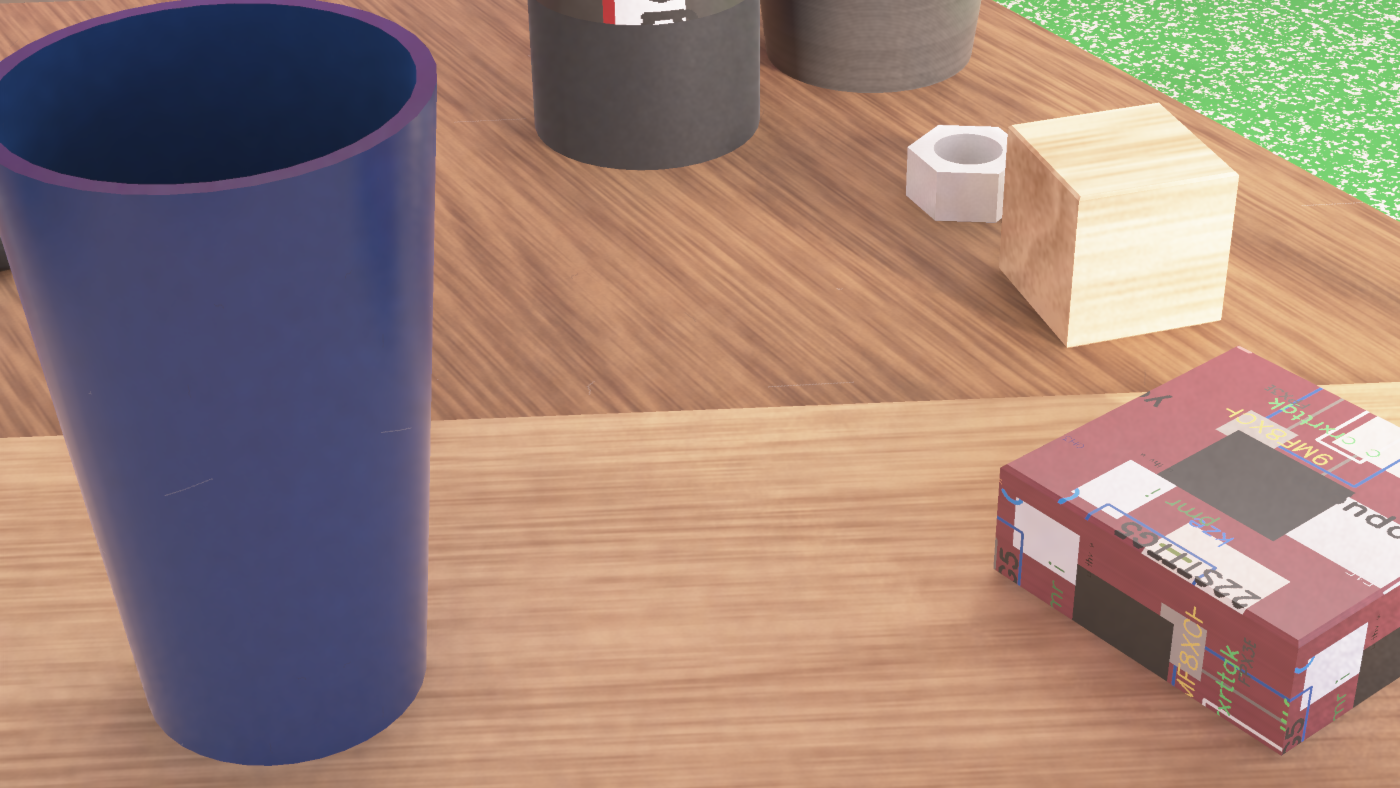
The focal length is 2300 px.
How far is the spot at pixel (139, 14) away from the nut at (958, 173)? No need to be exact. 25 centimetres.
At what distance from the camera does the cup at (240, 349) appear? No need to be exact. 32 centimetres.
camera to the cube at (1116, 223) distance pls
No need to be exact. 50 centimetres.
Camera-wise, the nut at (958, 173) or the box at (1223, 542), which is closer? The box.
Which would the camera see as farther away: the spot at pixel (139, 14) or the spot at pixel (729, 164)? The spot at pixel (729, 164).
